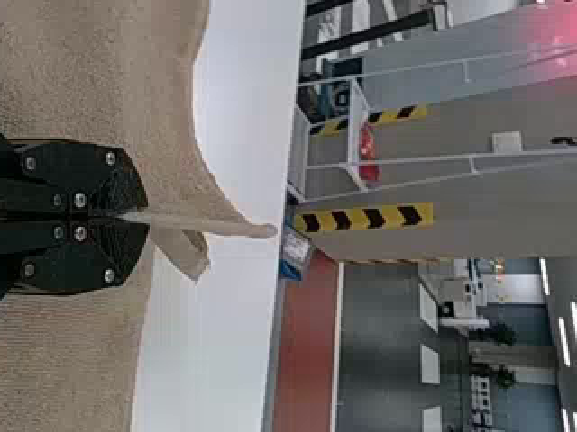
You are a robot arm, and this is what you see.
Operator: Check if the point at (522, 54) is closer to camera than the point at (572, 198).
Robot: No.
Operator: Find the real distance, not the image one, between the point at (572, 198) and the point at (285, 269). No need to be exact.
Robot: Approximately 137 cm.
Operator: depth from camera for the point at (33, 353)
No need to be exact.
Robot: Approximately 21 cm.
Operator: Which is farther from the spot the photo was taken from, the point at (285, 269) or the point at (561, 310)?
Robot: The point at (561, 310).
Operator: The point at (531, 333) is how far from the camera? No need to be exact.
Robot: Approximately 1164 cm.
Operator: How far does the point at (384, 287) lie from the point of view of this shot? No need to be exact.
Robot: Approximately 433 cm.
